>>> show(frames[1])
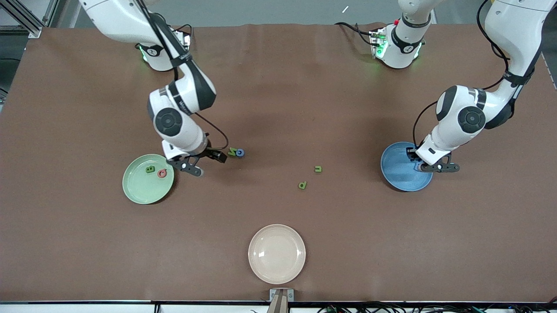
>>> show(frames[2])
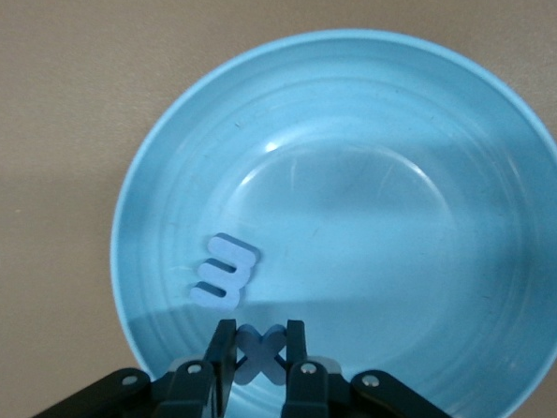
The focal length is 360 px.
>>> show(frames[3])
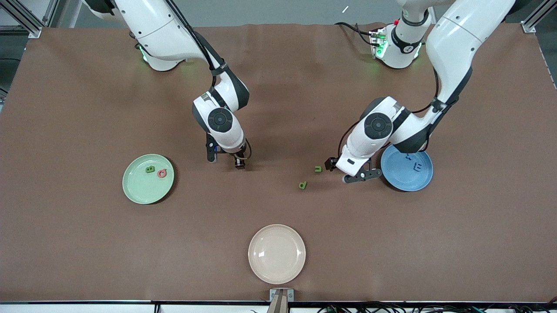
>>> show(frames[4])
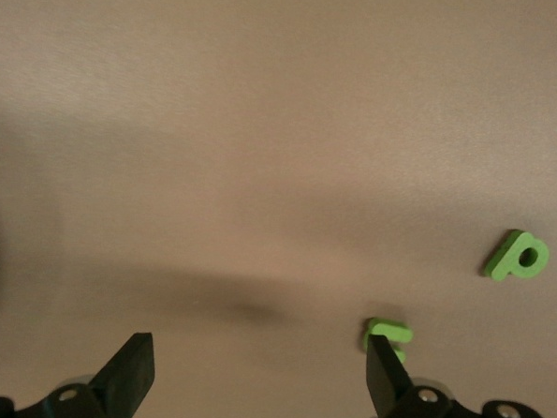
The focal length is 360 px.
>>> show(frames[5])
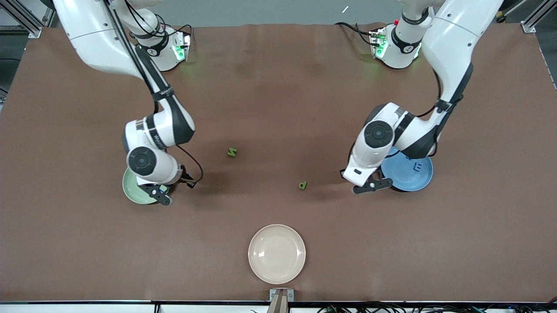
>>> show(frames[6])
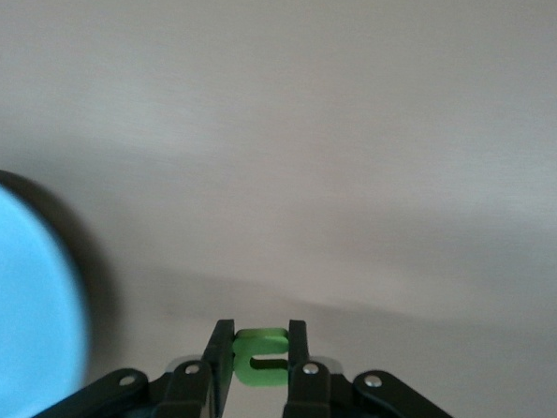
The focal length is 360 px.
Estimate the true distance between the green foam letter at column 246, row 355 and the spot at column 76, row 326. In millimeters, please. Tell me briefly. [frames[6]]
116 millimeters or so.
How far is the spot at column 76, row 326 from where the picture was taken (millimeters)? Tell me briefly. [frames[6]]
201 millimeters.
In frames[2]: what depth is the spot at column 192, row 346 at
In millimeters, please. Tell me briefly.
The depth is 182 millimeters.
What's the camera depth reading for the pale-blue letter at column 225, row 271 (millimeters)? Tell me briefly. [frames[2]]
I'd estimate 171 millimeters.
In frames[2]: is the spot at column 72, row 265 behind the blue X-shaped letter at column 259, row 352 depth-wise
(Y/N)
Y
